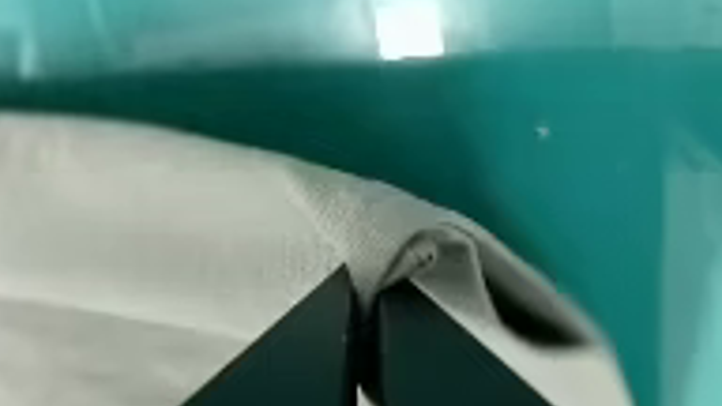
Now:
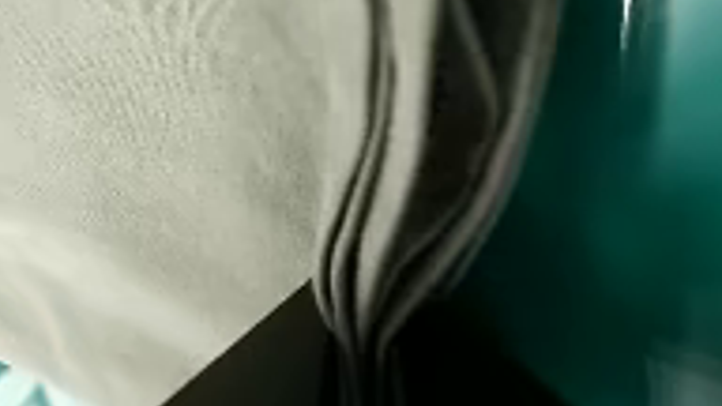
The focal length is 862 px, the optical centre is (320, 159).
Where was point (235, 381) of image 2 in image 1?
on the gripper
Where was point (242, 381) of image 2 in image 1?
on the gripper
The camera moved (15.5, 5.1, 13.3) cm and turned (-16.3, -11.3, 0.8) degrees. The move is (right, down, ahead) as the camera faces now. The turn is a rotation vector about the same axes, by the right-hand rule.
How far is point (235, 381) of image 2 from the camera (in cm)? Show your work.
Match in image 1: it moves with the camera, so can't triangulate
Depth ≈ 11.6 cm
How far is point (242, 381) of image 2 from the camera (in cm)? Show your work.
Match in image 1: it moves with the camera, so can't triangulate
Depth ≈ 11.6 cm
